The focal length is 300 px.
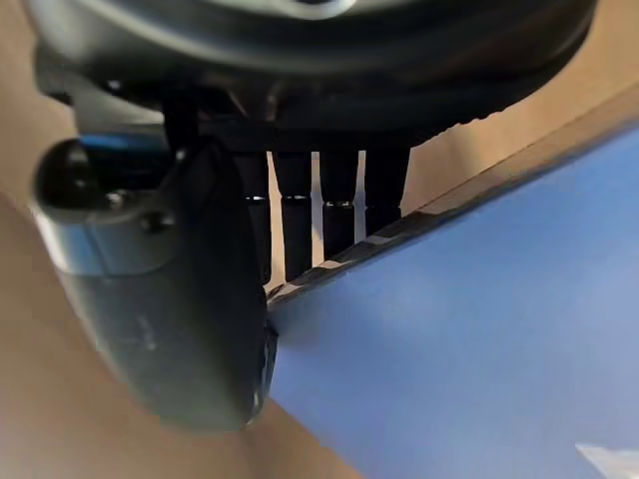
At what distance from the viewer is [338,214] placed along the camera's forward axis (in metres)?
0.135

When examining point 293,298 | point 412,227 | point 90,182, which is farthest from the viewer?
point 293,298

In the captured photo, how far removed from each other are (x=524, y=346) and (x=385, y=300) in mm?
31

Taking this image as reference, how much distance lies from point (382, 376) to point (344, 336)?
1.7cm

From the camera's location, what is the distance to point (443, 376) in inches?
3.17

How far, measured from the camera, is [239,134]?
0.274ft

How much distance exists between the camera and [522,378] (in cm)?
7.2

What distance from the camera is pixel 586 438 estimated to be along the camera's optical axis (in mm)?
74

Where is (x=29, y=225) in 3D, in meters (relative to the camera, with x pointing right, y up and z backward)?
(-0.396, 0.023, -0.397)

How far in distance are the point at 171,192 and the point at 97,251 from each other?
0.52 inches

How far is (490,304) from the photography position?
0.201 feet

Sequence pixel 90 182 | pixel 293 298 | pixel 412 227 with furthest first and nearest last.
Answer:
pixel 293 298
pixel 412 227
pixel 90 182

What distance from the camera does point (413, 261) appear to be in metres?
0.064

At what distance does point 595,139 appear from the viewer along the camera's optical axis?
4.2cm

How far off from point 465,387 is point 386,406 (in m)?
0.026

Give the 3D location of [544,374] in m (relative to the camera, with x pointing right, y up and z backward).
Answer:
(0.050, -0.030, -0.068)

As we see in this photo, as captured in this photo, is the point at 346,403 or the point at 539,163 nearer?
the point at 539,163

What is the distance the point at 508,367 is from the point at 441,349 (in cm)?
1.6

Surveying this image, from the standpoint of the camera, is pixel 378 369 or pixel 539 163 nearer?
pixel 539 163

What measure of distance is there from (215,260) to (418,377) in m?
0.064

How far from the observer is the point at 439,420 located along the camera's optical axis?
9.1 cm

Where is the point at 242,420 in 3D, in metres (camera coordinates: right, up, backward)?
(-0.021, -0.046, -0.077)
